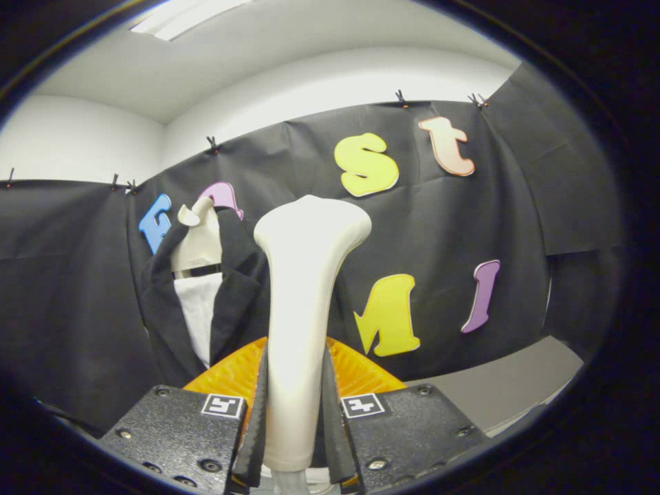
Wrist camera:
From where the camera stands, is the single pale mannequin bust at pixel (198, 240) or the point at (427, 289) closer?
The single pale mannequin bust at pixel (198, 240)
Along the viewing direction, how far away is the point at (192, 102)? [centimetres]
110.1 centimetres
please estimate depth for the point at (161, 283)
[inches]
11.4 inches
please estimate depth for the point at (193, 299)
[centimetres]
29.0 centimetres
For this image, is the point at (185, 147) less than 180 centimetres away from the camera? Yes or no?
Yes
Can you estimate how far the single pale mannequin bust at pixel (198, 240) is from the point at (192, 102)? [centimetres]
174.2 centimetres
